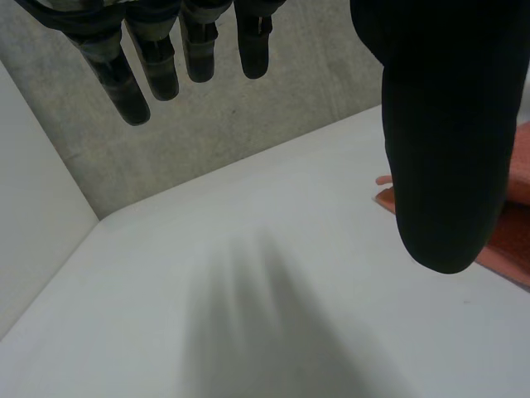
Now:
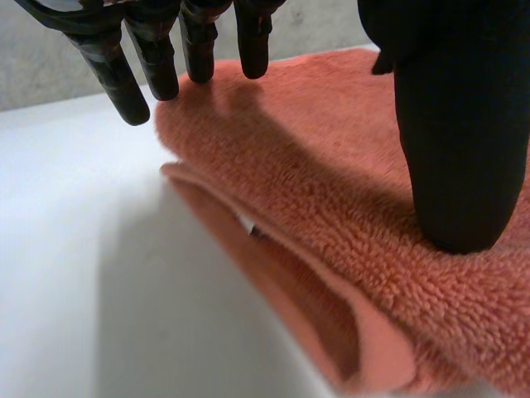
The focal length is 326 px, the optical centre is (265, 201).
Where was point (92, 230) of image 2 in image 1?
[347, 247]
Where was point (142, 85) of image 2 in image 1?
[291, 140]
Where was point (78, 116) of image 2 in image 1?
[258, 172]
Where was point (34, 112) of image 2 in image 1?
[219, 175]
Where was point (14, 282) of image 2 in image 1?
[318, 282]
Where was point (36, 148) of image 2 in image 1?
[247, 199]
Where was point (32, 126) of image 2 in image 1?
[228, 185]
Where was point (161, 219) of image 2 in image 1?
[397, 234]
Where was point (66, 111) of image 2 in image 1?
[244, 170]
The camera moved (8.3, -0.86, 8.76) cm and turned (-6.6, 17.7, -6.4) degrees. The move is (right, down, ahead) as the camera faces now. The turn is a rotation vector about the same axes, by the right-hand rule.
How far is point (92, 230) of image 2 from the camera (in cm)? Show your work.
Same point in image 1: (347, 247)
Lens distortion: small
With the camera's turn undone = (347, 247) rotated by (6.6, -17.7, 6.4) degrees = (241, 211)
Disparity in x = 241 − 92 = 149 px
Pixels from centre = 241 − 265 = -24 px
Depth = (focal length × move right − pixels from centre × move ahead) / disparity = (326 × 8.3 − (-24) × 8.76) / 149 = (2705.8 − (-210.24)) / 149 = 2916.04 / 149 = 19.6 cm
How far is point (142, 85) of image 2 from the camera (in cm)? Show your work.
Same point in image 1: (291, 140)
Lens distortion: small
With the camera's turn undone = (291, 140) rotated by (6.6, -17.7, 6.4) degrees = (198, 96)
Disparity in x = 198 − 142 = 56 px
Pixels from centre = 198 − 265 = -67 px
Depth = (focal length × move right − pixels from centre × move ahead) / disparity = (326 × 8.3 − (-67) × 8.76) / 56 = (2705.8 − (-586.92)) / 56 = 3292.72 / 56 = 58.8 cm
